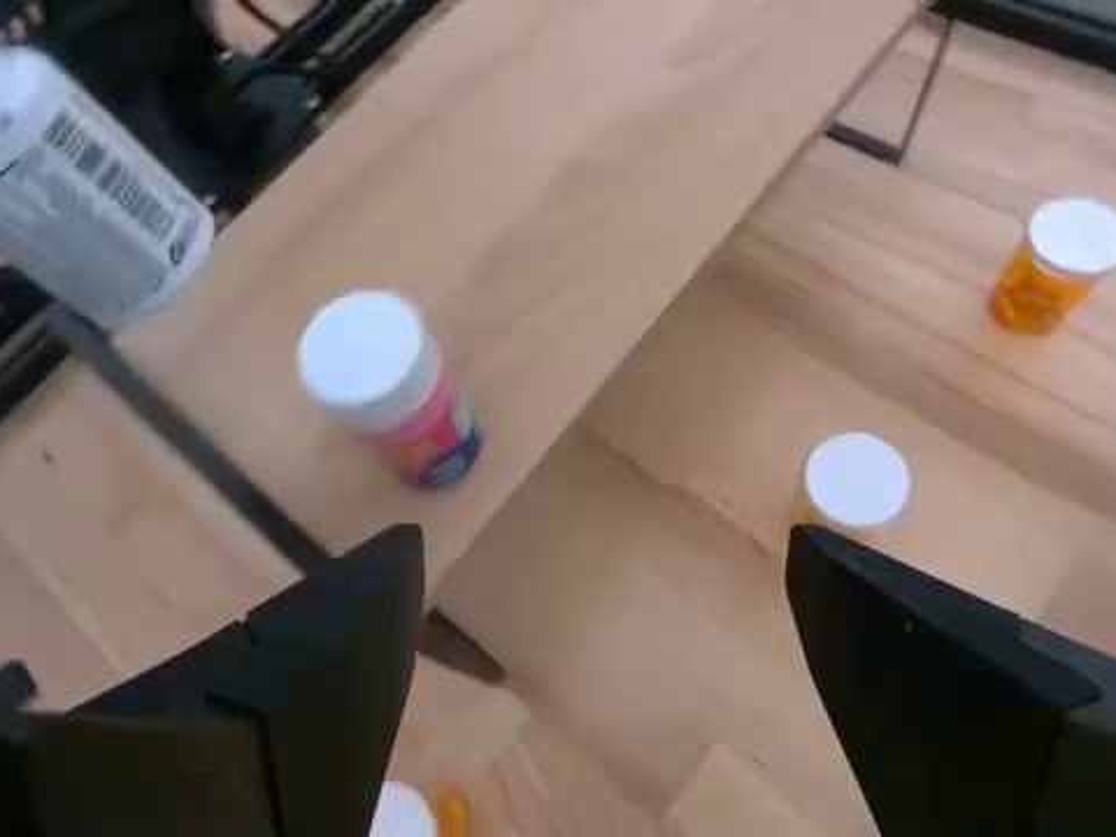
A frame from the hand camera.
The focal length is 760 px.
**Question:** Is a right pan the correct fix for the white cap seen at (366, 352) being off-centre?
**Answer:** No.

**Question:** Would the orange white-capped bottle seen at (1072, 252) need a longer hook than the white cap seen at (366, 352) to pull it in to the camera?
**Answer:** Yes.

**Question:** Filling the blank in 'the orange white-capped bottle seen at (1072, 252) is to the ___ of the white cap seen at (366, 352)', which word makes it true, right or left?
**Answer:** Right.

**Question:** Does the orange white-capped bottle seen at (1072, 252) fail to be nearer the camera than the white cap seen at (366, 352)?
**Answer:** Yes.

